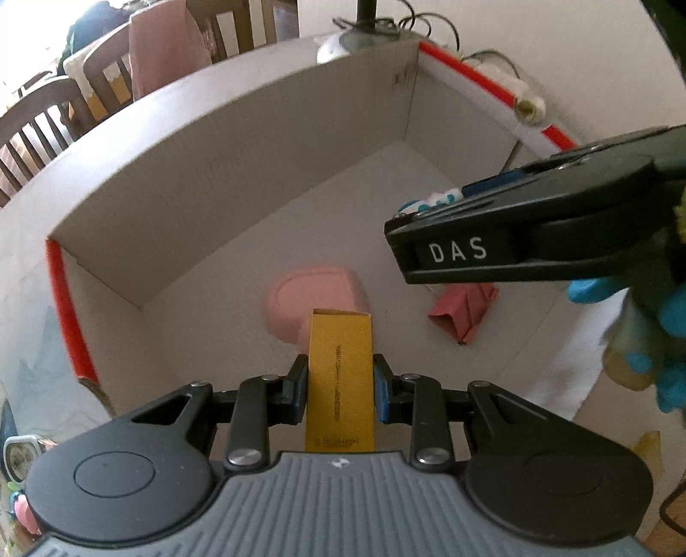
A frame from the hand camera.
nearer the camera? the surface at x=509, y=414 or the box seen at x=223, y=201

The surface at x=509, y=414.

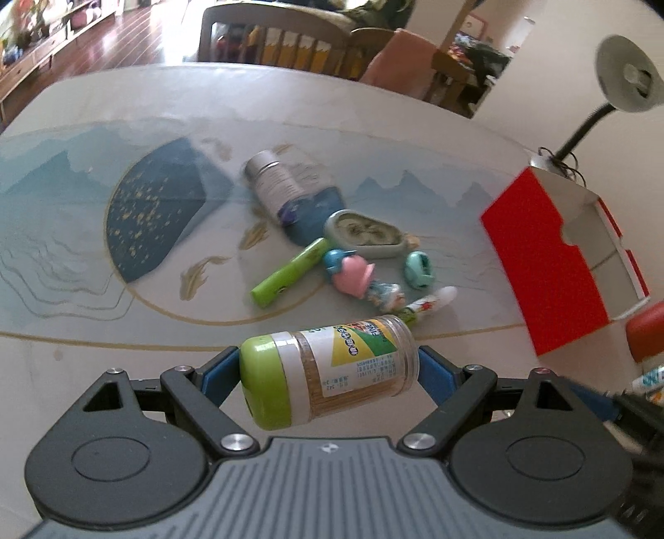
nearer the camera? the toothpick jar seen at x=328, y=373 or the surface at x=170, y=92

The toothpick jar seen at x=328, y=373.

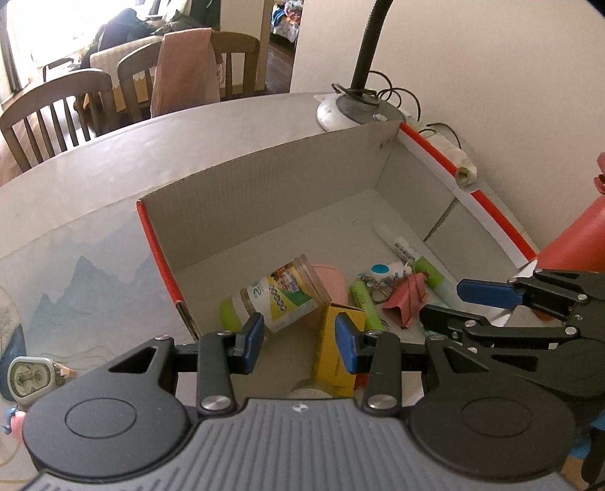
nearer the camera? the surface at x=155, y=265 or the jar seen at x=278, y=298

The jar seen at x=278, y=298.

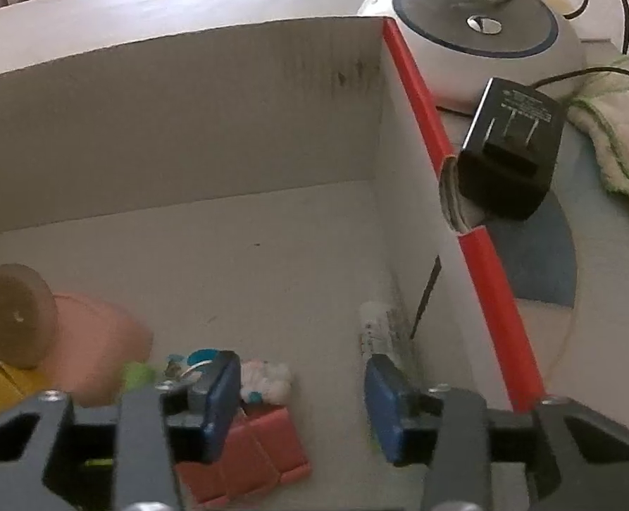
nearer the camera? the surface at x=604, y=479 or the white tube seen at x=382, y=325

The surface at x=604, y=479.

